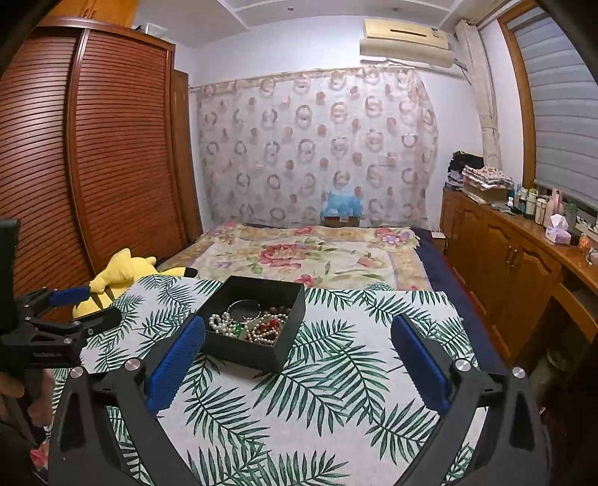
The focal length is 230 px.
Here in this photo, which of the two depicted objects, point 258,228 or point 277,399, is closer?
point 277,399

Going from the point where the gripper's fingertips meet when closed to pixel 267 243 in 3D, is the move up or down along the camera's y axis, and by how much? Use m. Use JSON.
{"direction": "up", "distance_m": 0.088}

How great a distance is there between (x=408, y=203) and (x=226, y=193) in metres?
1.816

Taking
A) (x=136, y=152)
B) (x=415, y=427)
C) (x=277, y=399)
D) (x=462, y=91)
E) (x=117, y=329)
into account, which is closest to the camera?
(x=415, y=427)

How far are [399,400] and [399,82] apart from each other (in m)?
2.278

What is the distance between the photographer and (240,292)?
38.0 cm

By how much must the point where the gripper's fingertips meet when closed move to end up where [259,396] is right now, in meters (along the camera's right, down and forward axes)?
(-0.046, 0.132, 0.101)

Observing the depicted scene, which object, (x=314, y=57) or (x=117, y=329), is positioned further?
(x=314, y=57)

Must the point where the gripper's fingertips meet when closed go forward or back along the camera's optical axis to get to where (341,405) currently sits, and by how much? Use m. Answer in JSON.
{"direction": "forward", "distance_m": 0.082}

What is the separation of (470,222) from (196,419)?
1.882 metres

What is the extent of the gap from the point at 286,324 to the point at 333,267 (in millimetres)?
835

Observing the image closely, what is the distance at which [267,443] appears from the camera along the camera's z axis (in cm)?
17.4

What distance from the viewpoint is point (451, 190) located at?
5.448ft

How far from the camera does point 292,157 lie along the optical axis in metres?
2.019

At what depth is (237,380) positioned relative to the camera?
25.0 centimetres

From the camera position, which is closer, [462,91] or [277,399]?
[277,399]

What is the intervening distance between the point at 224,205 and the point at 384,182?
164.2 cm

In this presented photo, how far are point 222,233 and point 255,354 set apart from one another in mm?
1345

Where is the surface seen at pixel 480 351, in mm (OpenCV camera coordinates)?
(613, 331, 535)

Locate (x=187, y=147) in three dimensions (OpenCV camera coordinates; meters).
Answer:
(-1.149, -1.091, 2.021)

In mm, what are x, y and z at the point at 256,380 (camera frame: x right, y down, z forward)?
(-51, 159, 251)

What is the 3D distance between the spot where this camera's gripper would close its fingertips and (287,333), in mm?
164

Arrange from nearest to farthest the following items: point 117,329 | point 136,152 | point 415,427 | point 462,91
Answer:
point 415,427 < point 117,329 < point 136,152 < point 462,91

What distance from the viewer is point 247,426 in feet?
0.630

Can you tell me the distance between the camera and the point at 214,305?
13.01 inches

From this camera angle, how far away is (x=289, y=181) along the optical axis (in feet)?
6.945

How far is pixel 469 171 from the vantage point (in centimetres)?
129.9
